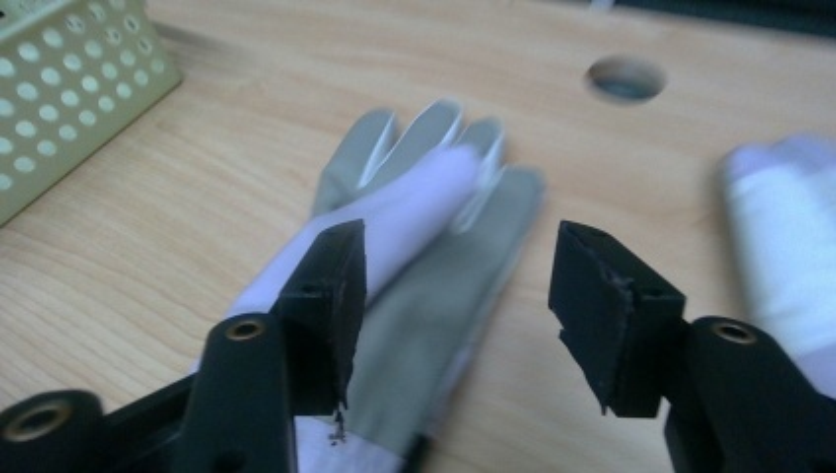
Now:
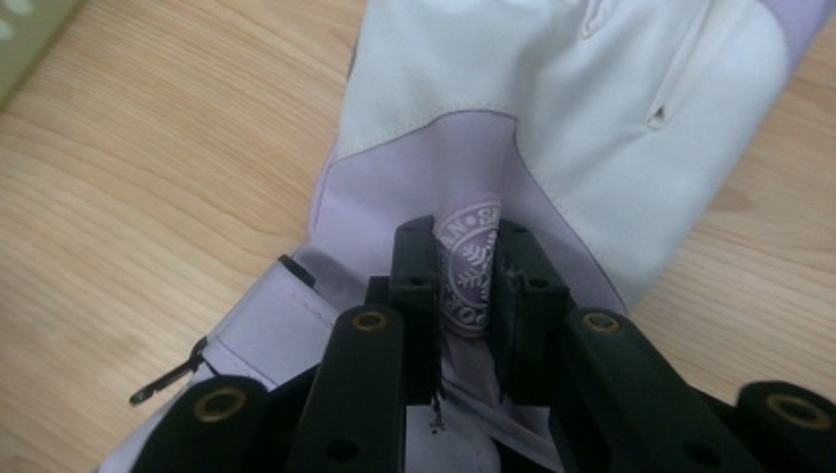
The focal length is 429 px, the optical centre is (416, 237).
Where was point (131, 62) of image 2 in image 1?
[125, 190]
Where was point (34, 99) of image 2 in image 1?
[35, 217]
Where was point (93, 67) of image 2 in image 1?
[93, 194]
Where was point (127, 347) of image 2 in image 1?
hidden
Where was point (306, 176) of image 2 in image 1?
[254, 275]
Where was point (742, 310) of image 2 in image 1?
hidden
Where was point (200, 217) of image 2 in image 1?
[156, 309]
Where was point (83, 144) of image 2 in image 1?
[67, 251]
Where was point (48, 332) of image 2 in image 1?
out of view
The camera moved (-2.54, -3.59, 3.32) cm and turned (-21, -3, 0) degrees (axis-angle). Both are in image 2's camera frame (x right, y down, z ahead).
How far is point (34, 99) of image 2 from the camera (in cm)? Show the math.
Match in image 1: (35, 217)
Lens distortion: small
Corrected for the turn = (35, 217) rotated by (21, 3, 0) degrees = (43, 54)
Disparity in y = 54 - 99 = -45 px
Pixels from centre = 54 - 237 = -183 px
Depth = (focal length · move down - pixels from centre · move ahead) / disparity = (429 · (-3.59) - (-183) · 3.32) / (-45) = (-1540.11 - (-607.56)) / (-45) = -932.55 / (-45) = 20.7 cm
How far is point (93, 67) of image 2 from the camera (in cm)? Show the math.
Match in image 1: (93, 194)
Lens distortion: small
Corrected for the turn = (93, 194) rotated by (21, 3, 0) degrees = (94, 26)
Disparity in y = 26 - 67 = -41 px
Pixels from centre = 26 - 237 = -211 px
Depth = (focal length · move down - pixels from centre · move ahead) / disparity = (429 · (-3.59) - (-211) · 3.32) / (-41) = (-1540.11 - (-700.52)) / (-41) = -839.59 / (-41) = 20.5 cm
